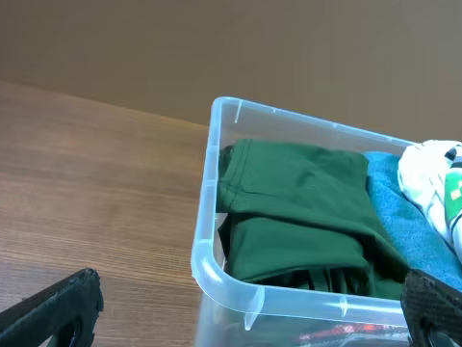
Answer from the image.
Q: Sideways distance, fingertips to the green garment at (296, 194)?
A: Right by 3.2cm.
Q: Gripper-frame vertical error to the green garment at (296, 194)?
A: Down by 4.1cm.
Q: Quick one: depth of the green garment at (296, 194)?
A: ~22.8cm.
